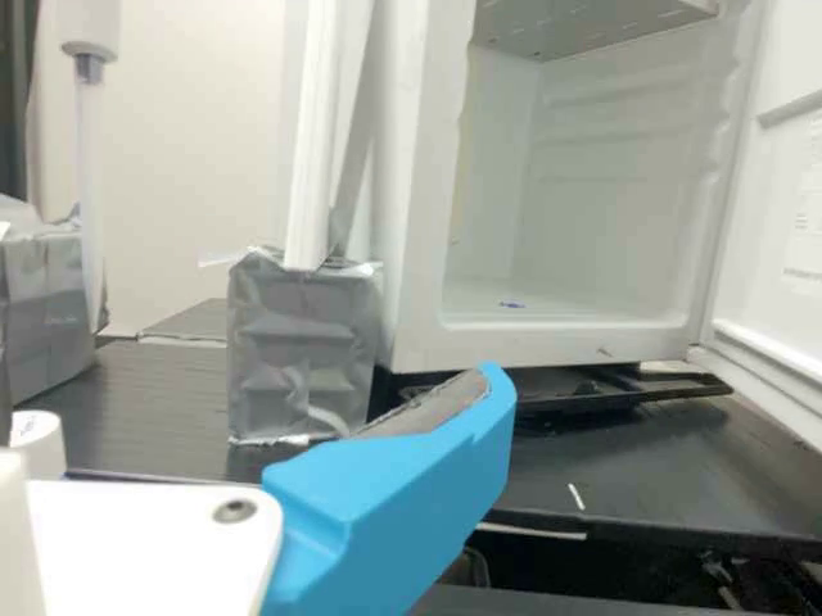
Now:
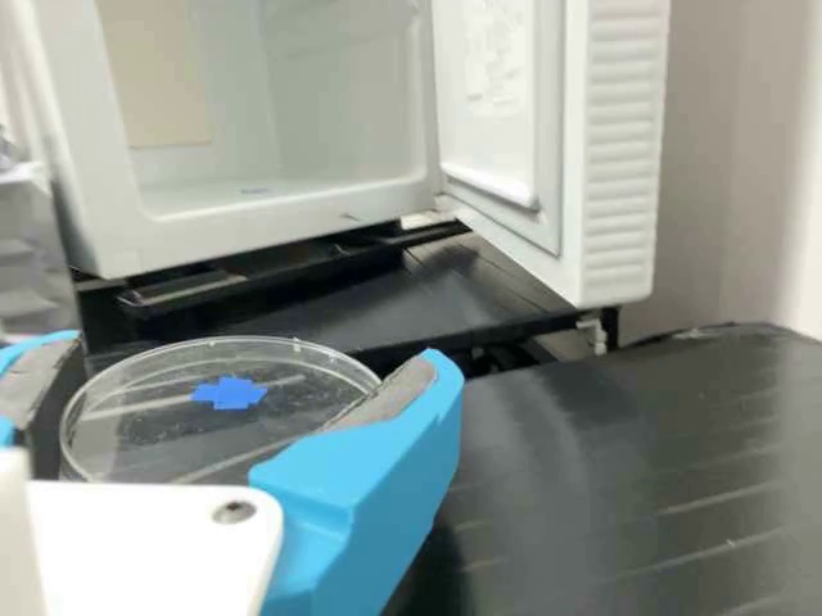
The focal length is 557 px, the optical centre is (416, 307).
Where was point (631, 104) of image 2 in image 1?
out of view
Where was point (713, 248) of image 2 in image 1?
out of view
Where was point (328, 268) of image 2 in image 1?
[585, 405]
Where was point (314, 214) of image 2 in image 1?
[573, 344]
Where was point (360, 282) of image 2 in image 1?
[611, 426]
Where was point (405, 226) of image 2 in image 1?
[644, 369]
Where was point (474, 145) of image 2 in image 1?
[784, 320]
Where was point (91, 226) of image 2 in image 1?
[398, 324]
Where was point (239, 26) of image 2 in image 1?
[511, 147]
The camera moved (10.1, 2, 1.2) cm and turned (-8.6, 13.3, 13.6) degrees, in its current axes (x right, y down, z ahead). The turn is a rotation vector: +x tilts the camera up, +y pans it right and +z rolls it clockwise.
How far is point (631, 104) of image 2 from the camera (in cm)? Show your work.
Same point in image 1: out of view, so can't triangulate
Estimated depth ≈ 22.5 cm
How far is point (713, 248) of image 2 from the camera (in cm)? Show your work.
Same point in image 1: out of view, so can't triangulate
Estimated depth ≈ 35.4 cm
